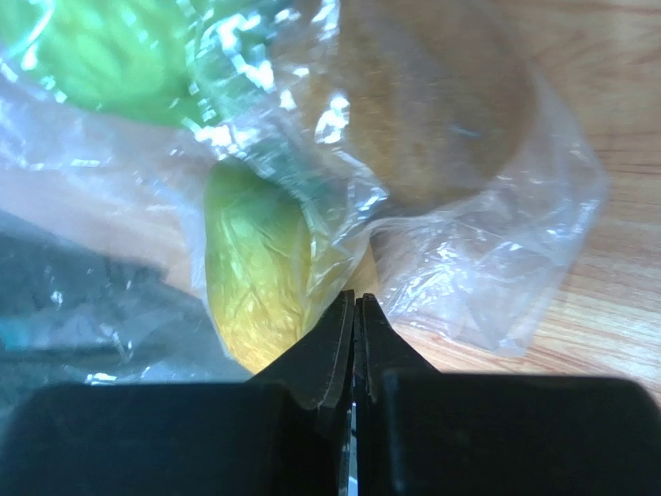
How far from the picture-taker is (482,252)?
156 millimetres

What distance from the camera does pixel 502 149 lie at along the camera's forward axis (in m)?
0.128

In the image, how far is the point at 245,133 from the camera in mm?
166

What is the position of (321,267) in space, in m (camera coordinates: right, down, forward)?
(-0.003, 0.008, 0.181)

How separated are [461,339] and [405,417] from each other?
170 millimetres

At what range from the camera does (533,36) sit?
0.106 metres

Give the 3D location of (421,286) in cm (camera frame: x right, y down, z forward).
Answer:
(3.8, 1.6, 18.4)

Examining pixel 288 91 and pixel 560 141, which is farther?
pixel 288 91

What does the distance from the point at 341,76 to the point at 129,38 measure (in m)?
0.083

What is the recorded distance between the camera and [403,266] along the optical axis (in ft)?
0.593

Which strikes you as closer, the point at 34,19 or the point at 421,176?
the point at 421,176

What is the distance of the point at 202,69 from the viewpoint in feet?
0.519

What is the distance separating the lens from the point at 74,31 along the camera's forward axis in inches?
6.67

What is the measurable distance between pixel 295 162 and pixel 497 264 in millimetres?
82

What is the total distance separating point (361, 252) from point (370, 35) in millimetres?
79

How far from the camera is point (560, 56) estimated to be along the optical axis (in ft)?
0.345

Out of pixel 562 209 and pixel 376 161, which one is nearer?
pixel 562 209
